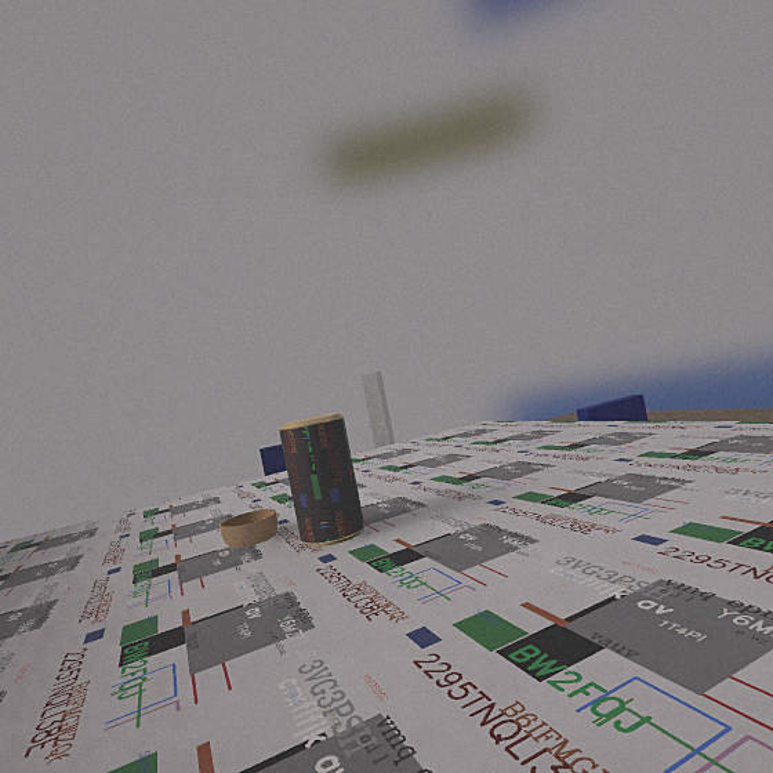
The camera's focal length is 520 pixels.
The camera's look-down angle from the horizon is 1 degree.
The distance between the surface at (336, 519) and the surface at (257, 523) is 10.6 cm.
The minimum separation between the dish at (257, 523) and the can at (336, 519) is 4.5 cm.
